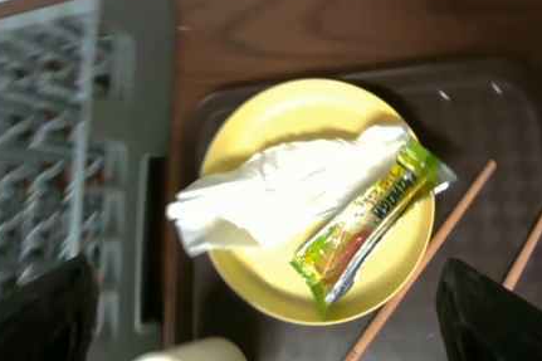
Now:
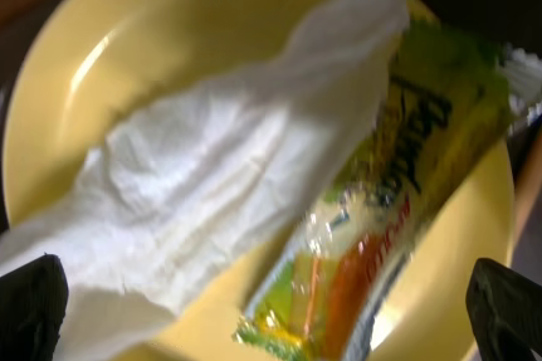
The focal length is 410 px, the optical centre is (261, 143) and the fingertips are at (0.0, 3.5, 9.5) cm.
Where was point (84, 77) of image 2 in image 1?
[260, 122]
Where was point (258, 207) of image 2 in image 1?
[323, 202]
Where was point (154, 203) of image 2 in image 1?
[278, 184]
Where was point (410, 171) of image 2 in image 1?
[394, 203]
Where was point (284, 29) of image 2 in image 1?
[359, 129]
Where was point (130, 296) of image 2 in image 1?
[241, 229]
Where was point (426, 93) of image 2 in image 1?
[408, 171]
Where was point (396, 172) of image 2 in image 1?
[388, 202]
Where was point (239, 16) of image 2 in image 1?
[342, 118]
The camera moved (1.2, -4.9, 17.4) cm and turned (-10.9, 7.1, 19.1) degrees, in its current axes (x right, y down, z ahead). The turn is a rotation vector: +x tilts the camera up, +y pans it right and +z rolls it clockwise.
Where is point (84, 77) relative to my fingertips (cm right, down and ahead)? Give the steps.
In image 1: (260, 122)
Lens distortion: small
Without the rotation = (260, 122) rotated by (10.9, -7.1, -19.1) degrees = (189, 53)
Parallax in x = 189 - 84 = 105 px
Pixels from centre = 189 - 261 = -72 px
Depth = (focal length · move right - pixels from centre · move ahead) / parallax = (410 · 1.2 - (-72) · 17.4) / 105 = (492 - (-1252.8)) / 105 = 1744.8 / 105 = 16.6 cm
Right of the camera = (x - centre x) · depth / focal length = (84 - 261) · 16.6 / 410 = -7.2 cm
Down from the camera = (y - centre y) · depth / focal length = (77 - 143) · 16.6 / 410 = -2.7 cm
From the fingertips = (right, down, depth) - fingertips = (-7.2, -2.7, 16.6) - (0.0, 3.5, 9.5) = (-7.2, -6.2, 7.1) cm
Would the fingertips close on that exact spot? no
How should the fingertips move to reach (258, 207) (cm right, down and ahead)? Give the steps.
In image 1: (323, 202)
Lens distortion: small
Without the rotation = (323, 202) rotated by (10.9, -7.1, -19.1) degrees = (275, 110)
Parallax in y = 110 - 207 = -97 px
Pixels from centre = 110 - 143 = -33 px
Depth = (focal length · move down - pixels from centre · move ahead) / parallax = (410 · (-4.9) - (-33) · 17.4) / (-97) = (-2009 - (-574.2)) / (-97) = -1434.8 / (-97) = 14.8 cm
Right of the camera = (x - centre x) · depth / focal length = (258 - 261) · 14.8 / 410 = -0.1 cm
Down from the camera = (y - centre y) · depth / focal length = (207 - 143) · 14.8 / 410 = 2.3 cm
From the fingertips = (right, down, depth) - fingertips = (-0.1, 2.3, 14.8) - (0.0, 3.5, 9.5) = (-0.1, -1.2, 5.3) cm
Would the fingertips close on that exact spot? no
